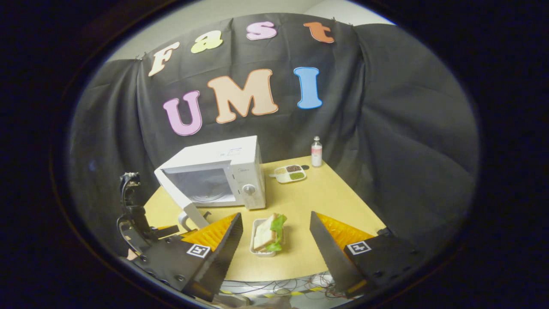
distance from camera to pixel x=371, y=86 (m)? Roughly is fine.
0.57 m.
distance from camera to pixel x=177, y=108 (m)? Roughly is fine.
0.64 m.
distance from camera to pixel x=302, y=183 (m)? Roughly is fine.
0.65 m.
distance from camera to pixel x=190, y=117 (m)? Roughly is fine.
0.69 m.
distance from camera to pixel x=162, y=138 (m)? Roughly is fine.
0.72 m.
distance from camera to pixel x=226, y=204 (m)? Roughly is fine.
0.53 m.
